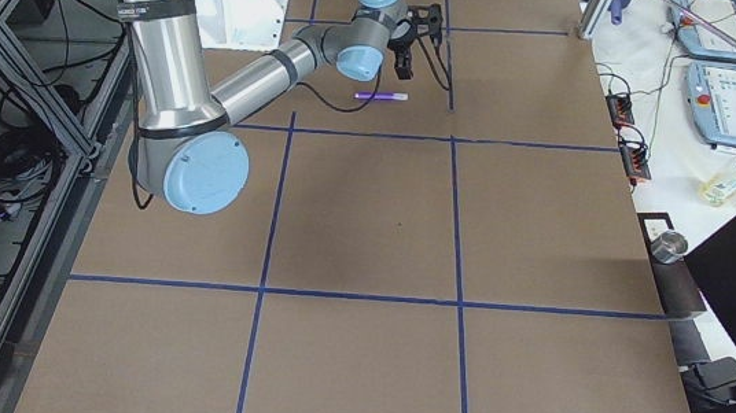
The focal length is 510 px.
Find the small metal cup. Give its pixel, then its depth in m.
(669, 247), 1.085 m
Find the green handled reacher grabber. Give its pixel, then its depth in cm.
(729, 37), 144.3 cm
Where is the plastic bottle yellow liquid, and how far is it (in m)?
(718, 187), 1.212 m
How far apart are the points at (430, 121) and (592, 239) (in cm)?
45.3
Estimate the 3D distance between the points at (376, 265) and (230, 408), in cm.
37.7
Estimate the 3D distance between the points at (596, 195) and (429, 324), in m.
0.49
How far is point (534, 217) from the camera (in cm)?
112.0
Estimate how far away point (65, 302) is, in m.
1.01
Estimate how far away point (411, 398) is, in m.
0.91
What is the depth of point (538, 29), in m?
1.47
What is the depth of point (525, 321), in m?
0.98
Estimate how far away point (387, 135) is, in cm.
124.7
